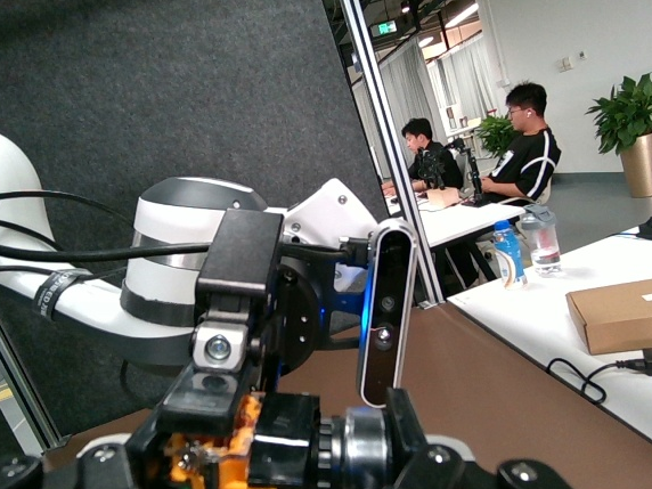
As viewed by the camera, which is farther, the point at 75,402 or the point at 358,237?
the point at 75,402

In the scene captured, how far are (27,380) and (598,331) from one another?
4.584ft

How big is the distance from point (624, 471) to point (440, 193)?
7.195 ft

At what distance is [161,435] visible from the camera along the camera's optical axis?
0.12 meters

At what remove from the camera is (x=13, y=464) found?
0.10m

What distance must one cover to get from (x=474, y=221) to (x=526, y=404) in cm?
148.9

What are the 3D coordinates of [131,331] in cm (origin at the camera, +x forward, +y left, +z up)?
(30.3, 13.5, -6.0)

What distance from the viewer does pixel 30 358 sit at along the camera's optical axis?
4.011 ft

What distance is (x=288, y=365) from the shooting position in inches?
9.94

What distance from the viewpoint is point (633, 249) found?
1.27 m

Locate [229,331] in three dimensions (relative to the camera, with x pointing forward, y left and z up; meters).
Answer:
(0.156, 0.034, -0.031)

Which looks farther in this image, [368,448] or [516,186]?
[516,186]

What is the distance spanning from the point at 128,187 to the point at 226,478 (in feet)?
4.03

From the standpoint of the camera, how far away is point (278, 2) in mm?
1228

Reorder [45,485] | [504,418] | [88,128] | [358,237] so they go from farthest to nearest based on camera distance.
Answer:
1. [88,128]
2. [504,418]
3. [358,237]
4. [45,485]

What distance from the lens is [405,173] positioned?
125.7cm

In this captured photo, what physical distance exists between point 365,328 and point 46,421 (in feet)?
4.33

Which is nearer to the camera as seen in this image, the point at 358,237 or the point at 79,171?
the point at 358,237

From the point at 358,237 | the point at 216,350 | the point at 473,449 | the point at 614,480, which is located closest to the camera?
the point at 216,350

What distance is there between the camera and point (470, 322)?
45.63 inches

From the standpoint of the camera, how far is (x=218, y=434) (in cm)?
13.3

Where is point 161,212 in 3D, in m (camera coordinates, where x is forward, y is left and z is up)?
(0.301, 0.113, 0.022)

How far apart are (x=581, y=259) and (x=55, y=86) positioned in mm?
1560
